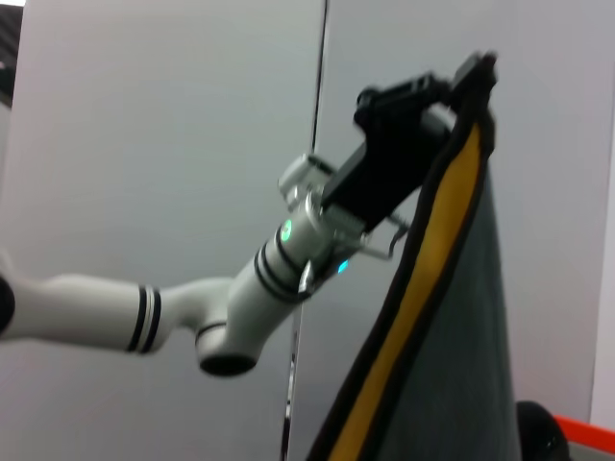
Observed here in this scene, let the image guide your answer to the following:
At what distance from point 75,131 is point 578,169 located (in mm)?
640

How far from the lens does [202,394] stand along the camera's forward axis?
70.6cm

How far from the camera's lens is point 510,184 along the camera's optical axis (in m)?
0.753

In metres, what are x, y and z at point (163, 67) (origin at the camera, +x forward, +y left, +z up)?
(0.731, 0.187, 0.206)

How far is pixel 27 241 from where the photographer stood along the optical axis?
0.700 m

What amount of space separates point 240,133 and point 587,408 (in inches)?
22.25

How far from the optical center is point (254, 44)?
29.21 inches

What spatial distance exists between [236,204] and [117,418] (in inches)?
11.50

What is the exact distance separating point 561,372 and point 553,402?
0.040m

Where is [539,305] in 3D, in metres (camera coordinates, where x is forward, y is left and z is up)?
(0.751, -0.289, -0.094)

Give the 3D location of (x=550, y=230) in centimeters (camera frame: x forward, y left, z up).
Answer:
(75.8, -30.5, 0.3)

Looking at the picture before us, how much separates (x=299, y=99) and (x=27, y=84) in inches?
13.00

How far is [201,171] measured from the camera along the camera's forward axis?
28.41 inches

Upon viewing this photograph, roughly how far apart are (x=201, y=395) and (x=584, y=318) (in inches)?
19.53

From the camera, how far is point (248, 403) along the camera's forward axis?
0.709 meters

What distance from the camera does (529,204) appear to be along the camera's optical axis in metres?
0.755

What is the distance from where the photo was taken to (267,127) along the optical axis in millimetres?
732

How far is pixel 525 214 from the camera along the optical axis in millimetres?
754
